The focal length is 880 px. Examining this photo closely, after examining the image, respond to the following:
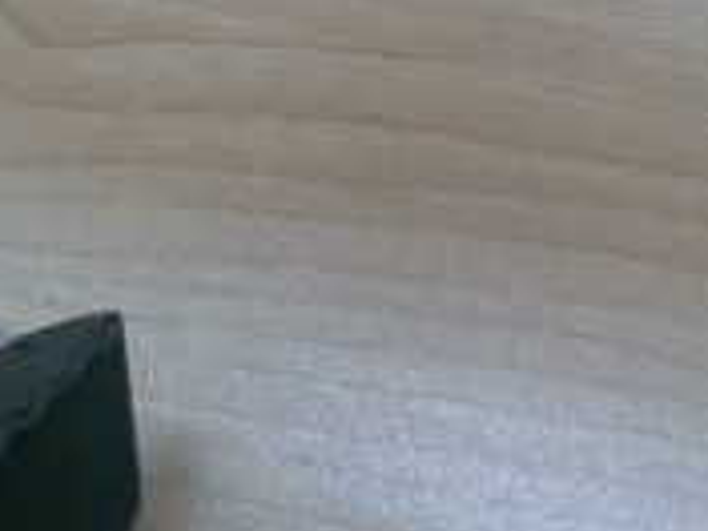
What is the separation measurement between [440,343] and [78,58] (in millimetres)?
73

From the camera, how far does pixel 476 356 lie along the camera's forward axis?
10.9 cm

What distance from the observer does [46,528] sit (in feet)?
0.238

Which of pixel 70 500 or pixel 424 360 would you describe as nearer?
pixel 70 500

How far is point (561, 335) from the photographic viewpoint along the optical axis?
0.357 ft

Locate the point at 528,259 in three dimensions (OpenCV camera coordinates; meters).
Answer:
(0.023, -0.001, 0.115)

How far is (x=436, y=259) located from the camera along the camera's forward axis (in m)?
0.116

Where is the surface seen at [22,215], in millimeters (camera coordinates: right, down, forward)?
(-45, -7, 125)

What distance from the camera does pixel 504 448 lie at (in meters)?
0.102

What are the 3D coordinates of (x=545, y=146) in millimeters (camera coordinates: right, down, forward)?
(27, -17, 124)

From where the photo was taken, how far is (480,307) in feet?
0.366

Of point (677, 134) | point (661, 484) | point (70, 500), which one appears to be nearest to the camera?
point (70, 500)

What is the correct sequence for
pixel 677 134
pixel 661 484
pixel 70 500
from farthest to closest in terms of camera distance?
pixel 677 134 > pixel 661 484 > pixel 70 500

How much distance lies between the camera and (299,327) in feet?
0.369

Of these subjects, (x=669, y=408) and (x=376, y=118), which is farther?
(x=376, y=118)

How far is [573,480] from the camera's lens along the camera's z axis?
0.100 metres

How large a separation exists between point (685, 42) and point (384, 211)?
0.055m

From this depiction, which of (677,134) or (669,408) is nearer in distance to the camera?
(669,408)

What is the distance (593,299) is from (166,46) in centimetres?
7.6

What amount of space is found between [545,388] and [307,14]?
71 millimetres

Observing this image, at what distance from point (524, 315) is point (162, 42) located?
7.1cm

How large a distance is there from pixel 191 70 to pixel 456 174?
0.044 m

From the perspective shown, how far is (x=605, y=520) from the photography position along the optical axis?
0.097 metres
